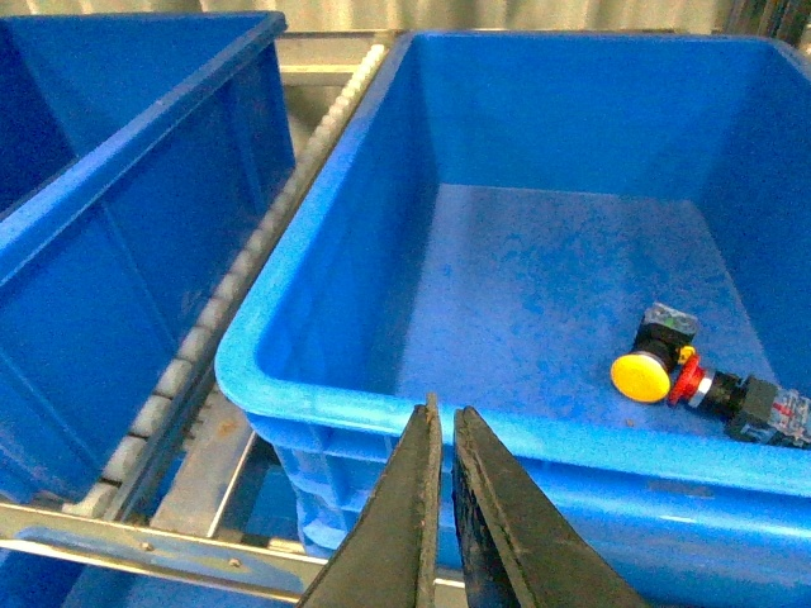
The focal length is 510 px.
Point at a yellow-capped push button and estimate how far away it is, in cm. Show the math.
Position in the image: (649, 367)
Endpoints: (630, 398), (651, 356)
Size in pixels = √((651 - 630)² + (398 - 356)²) = 47 px
Actual size ≈ 3.5 cm
Distance from the camera = focal length · actual size / size in pixels = 510 · 3.5 / 47 = 38.0 cm
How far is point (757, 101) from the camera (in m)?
0.455
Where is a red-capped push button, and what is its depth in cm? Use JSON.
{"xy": [693, 381], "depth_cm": 33.8}
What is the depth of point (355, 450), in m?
0.183
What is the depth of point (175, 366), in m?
0.424
